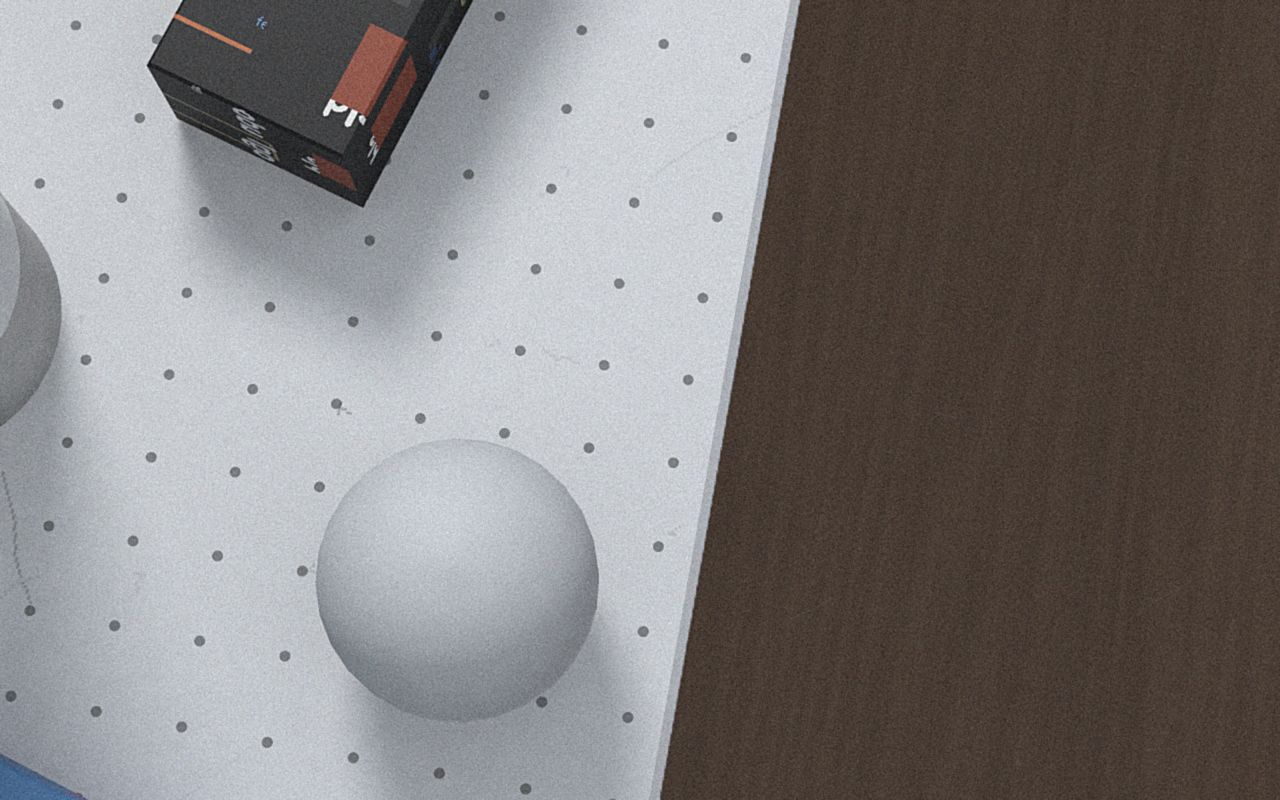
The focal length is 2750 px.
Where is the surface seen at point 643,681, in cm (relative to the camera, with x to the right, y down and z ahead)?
(0.1, 5.9, 57.8)

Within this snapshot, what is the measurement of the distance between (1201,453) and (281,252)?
0.97 m

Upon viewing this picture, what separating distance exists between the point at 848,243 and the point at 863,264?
14 millimetres

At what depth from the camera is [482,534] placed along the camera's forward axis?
1.731 ft

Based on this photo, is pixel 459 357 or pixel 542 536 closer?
pixel 542 536

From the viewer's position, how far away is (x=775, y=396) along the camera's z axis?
58.98 inches

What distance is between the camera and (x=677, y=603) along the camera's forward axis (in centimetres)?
58.1

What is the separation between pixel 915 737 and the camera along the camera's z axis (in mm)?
1462

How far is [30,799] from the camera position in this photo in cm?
54.7

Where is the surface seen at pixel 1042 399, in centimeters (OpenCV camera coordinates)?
(21.9, 0.0, 149.7)

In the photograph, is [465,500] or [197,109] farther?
[197,109]

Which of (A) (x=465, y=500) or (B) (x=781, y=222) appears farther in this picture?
(B) (x=781, y=222)

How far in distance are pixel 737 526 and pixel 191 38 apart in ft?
3.09

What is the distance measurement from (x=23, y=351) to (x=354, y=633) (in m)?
0.10

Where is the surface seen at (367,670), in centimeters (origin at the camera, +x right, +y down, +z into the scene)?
(-5.3, 5.3, 53.8)

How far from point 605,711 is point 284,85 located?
14.6 centimetres

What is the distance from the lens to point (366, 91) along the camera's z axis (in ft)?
1.85

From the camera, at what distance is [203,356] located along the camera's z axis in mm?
592

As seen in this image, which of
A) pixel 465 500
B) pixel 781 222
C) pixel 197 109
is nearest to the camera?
pixel 465 500

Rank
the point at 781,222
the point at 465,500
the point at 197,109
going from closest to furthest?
the point at 465,500 → the point at 197,109 → the point at 781,222

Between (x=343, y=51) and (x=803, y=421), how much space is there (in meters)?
0.95

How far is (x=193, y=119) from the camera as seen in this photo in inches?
23.38

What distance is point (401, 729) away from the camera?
0.58 m
